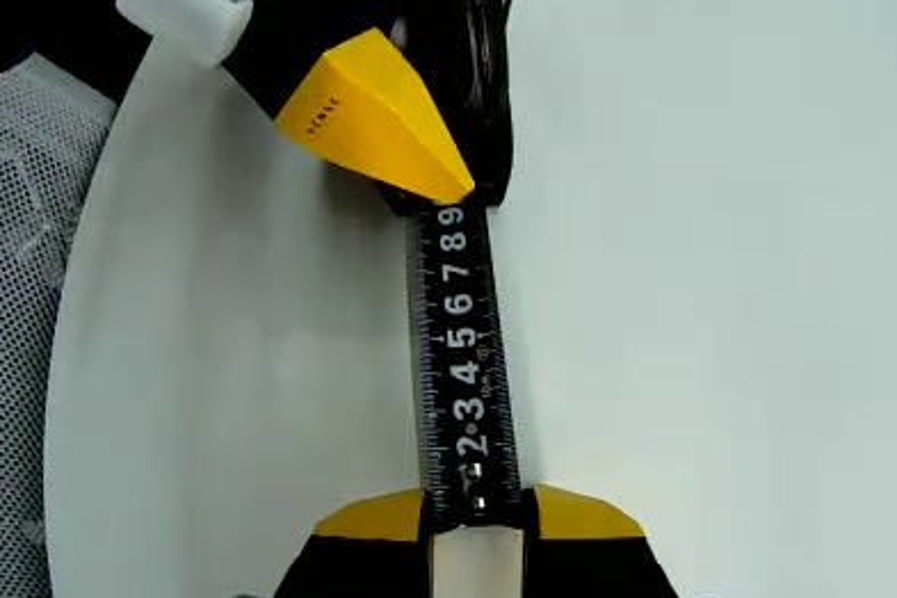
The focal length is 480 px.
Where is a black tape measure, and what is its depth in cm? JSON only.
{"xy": [471, 473], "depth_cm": 10.9}
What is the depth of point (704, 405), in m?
0.130
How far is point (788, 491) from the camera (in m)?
0.116
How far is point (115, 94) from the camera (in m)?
0.229
